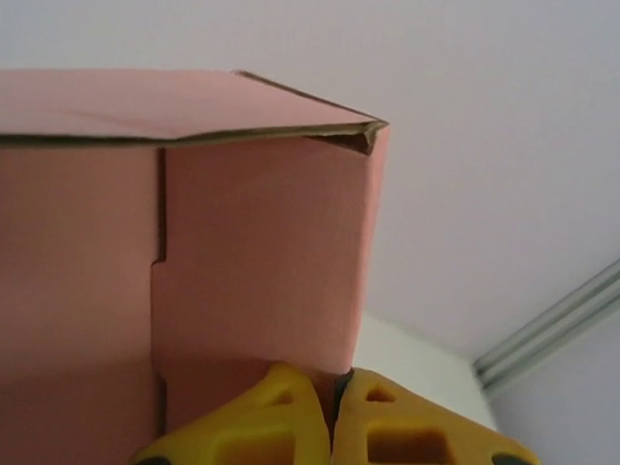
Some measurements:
Prompt: depth from camera for the point at (31, 0)
[millimetres] Reply in plain English.
Response: By my estimate, the point at (31, 0) is 351 millimetres from the camera.

Prompt: depth from camera for the point at (421, 351)
[millimetres] Reply in plain English.
Response: By my estimate, the point at (421, 351) is 641 millimetres from the camera.

Prompt: depth from camera for the point at (250, 293)
[millimetres] Reply in plain English.
Response: By my estimate, the point at (250, 293) is 94 millimetres from the camera.

Prompt: depth from camera for the point at (45, 337)
[millimetres] Reply in plain English.
Response: By my estimate, the point at (45, 337) is 105 millimetres from the camera.

Prompt: depth from camera for the point at (341, 293)
[millimetres] Reply in plain English.
Response: By my estimate, the point at (341, 293) is 84 millimetres from the camera.

Prompt: depth from camera for the point at (215, 185)
[millimetres] Reply in plain English.
Response: By my estimate, the point at (215, 185) is 93 millimetres from the camera.

Prompt: Tell me if the point at (192, 279) is nearer to the camera than 200 millimetres.
Response: Yes

Prompt: What's the spatial distance between the point at (45, 337) and the point at (215, 185), in millimetres? Reply in plain English.
Response: From the point at (45, 337) to the point at (215, 185) it is 49 millimetres.

